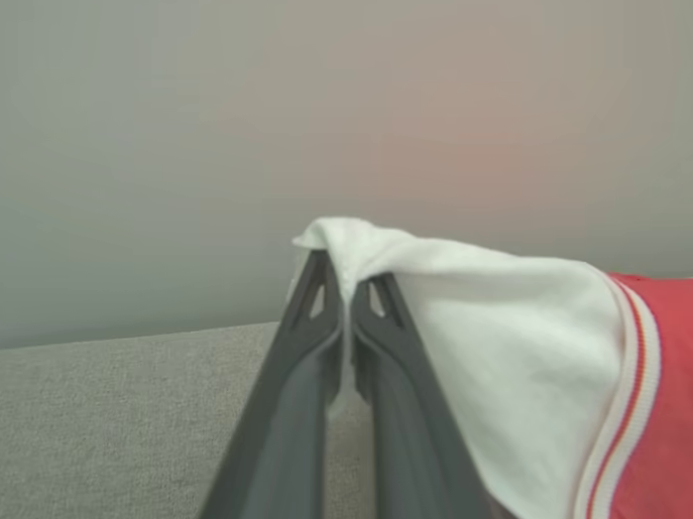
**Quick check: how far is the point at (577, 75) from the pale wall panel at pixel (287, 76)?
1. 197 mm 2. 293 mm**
2

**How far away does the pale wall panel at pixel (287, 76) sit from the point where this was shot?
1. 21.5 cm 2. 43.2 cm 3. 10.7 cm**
2

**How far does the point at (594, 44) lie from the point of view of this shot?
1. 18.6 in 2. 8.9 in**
1

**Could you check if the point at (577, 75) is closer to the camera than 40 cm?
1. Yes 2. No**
2

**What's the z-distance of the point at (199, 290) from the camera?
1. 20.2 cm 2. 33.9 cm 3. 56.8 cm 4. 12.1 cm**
3

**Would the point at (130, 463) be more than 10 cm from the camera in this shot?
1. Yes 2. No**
1

